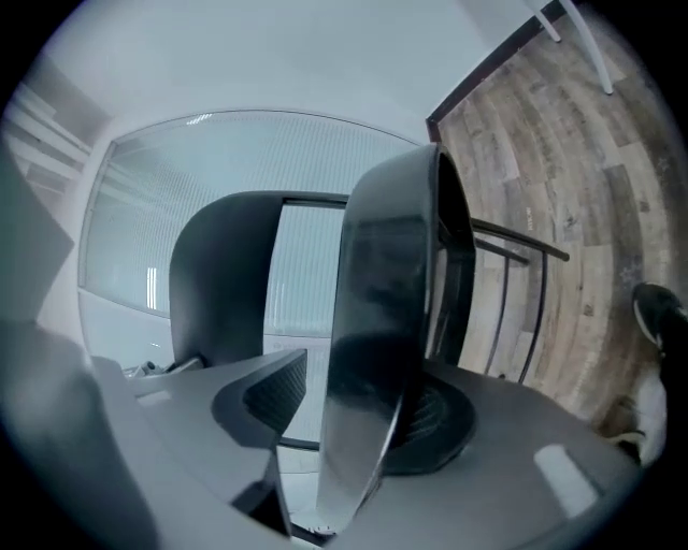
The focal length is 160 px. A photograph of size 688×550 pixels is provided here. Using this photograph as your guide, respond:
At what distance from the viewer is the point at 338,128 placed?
2.303 feet

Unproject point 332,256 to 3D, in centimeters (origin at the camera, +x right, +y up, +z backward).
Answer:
(-4.1, 7.6, -70.1)

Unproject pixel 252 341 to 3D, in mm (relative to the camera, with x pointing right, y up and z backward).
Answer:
(-143, -107, -229)

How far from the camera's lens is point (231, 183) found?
608 mm

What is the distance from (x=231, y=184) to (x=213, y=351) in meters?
0.73

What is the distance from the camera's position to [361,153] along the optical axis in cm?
72.7

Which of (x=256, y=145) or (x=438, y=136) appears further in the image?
(x=438, y=136)

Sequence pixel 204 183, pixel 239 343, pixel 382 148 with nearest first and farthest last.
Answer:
1. pixel 239 343
2. pixel 204 183
3. pixel 382 148

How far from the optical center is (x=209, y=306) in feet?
0.69

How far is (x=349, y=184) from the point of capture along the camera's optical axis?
2.352ft

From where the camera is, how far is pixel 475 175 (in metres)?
0.60

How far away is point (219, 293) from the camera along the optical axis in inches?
8.32

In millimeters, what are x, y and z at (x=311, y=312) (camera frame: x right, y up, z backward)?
(-132, -165, -679)

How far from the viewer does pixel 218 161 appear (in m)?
0.59

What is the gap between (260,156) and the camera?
0.63 m

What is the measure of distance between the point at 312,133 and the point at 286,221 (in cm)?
50.9

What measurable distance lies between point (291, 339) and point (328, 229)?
508 millimetres

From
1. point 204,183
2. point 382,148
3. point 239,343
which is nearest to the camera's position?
point 239,343

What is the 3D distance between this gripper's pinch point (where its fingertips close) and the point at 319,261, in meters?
0.60

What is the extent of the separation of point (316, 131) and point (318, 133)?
0.02 meters

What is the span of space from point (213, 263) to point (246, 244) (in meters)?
0.06

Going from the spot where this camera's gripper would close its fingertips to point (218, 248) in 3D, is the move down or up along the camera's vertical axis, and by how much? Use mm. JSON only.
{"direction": "up", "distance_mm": 90}

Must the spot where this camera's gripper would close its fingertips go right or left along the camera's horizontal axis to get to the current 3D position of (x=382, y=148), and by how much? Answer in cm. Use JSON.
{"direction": "right", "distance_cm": 22.6}

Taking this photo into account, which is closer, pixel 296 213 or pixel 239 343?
pixel 239 343

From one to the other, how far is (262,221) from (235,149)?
0.79 metres

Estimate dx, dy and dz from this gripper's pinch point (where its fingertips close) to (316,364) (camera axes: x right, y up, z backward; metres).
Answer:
(-0.108, -0.359, -0.567)
